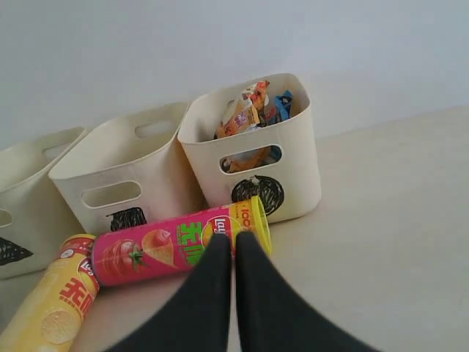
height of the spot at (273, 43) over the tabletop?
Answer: It's 7.5 inches up.
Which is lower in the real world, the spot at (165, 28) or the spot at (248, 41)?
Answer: It's the spot at (248, 41).
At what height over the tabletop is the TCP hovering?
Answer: The drop is 8.6 inches.
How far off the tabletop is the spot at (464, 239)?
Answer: Its height is 0.0 inches.
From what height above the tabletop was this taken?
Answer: It's 11.7 inches up.
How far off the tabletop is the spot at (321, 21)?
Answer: Its height is 8.0 inches.
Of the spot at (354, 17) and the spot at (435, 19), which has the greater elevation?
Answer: The spot at (354, 17) is higher.
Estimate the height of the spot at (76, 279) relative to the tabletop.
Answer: It's 2.2 inches up.
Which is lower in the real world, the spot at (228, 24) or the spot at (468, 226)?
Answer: The spot at (468, 226) is lower.
